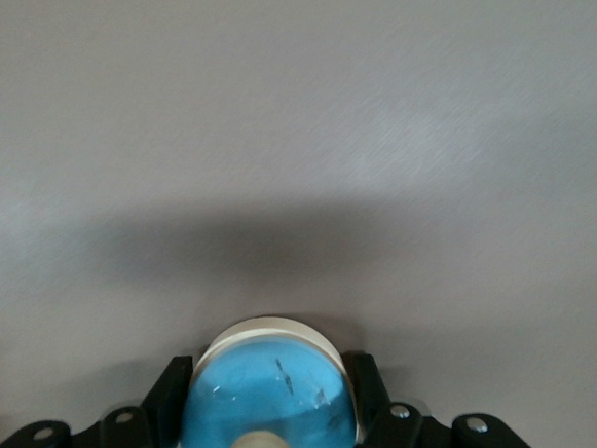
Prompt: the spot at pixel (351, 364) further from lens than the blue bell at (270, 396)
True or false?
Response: true

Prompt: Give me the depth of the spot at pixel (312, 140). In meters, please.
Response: Estimated at 0.149 m.

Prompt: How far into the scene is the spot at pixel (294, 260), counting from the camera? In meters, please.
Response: Estimated at 0.153 m.

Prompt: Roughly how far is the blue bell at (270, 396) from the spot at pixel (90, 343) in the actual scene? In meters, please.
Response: That's roughly 0.083 m.

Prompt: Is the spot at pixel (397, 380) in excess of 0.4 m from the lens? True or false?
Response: false

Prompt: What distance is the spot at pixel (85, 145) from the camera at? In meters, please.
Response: Around 0.155 m.

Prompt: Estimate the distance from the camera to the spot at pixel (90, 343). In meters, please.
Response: About 0.160 m.

